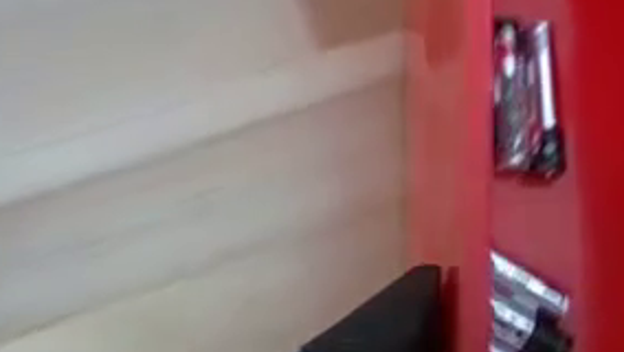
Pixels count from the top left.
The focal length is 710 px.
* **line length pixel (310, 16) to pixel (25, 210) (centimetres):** 8.7
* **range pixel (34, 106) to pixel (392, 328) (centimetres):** 14.2
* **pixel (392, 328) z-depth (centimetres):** 8.2
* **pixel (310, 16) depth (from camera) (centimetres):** 20.4
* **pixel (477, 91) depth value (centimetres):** 10.1
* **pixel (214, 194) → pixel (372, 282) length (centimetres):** 4.6
